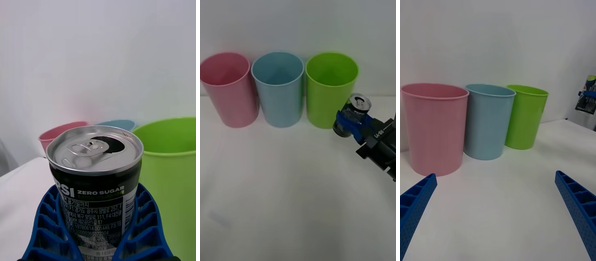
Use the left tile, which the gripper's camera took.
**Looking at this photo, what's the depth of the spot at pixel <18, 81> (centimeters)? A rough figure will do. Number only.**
75

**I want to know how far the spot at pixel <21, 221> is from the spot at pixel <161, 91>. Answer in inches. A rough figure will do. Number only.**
21

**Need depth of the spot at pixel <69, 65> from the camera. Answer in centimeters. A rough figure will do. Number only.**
51

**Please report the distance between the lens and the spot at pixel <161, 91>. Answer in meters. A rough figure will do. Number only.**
0.35

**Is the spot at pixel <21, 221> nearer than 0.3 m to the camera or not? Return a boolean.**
false

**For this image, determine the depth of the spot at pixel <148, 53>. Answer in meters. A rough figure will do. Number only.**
0.34

